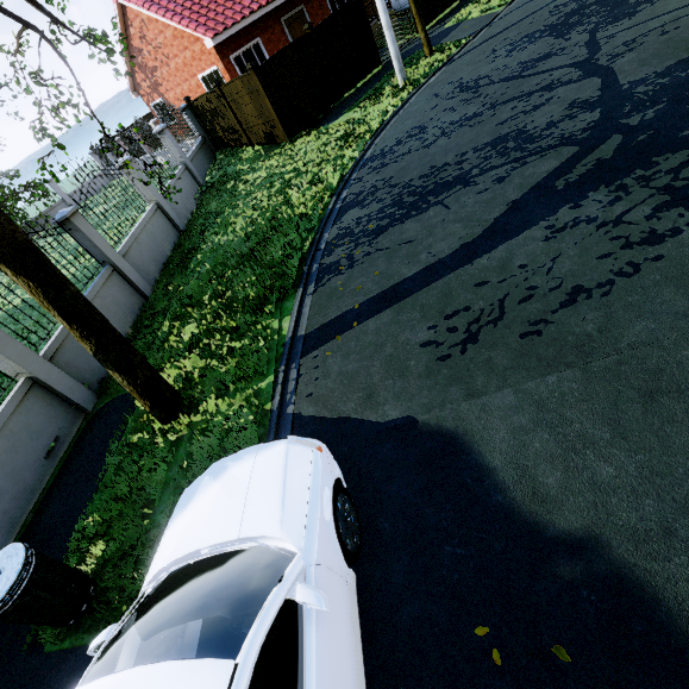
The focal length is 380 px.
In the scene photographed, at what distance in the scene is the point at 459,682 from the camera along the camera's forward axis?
2.60m

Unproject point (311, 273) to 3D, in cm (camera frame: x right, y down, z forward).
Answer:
(-65, -137, 735)

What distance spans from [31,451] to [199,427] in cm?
306

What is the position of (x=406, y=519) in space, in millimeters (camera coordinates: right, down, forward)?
(564, 1605, 3476)

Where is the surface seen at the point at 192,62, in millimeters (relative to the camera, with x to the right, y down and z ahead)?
(-7345, -13558, 18407)

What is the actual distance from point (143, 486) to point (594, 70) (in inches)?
444

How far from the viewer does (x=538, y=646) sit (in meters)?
2.55

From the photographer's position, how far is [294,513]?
9.75 feet

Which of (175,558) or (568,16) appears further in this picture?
(568,16)

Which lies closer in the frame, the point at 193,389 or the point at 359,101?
the point at 193,389

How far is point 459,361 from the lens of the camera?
441 cm

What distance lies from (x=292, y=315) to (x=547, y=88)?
7503mm

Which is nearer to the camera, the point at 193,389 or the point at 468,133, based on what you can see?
the point at 193,389

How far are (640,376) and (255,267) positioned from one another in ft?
22.4

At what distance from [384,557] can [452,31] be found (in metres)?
19.2

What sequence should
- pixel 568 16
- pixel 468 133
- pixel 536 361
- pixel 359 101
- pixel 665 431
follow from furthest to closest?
pixel 359 101 → pixel 568 16 → pixel 468 133 → pixel 536 361 → pixel 665 431

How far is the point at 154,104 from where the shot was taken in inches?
920

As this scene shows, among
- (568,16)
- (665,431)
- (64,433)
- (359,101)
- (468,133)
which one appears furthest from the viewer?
(359,101)

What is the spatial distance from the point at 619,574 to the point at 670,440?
3.73ft

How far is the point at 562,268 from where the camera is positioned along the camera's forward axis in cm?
469

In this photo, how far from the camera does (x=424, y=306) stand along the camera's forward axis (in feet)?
17.4

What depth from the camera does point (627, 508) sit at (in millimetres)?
2843

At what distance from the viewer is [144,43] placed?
19.5 meters
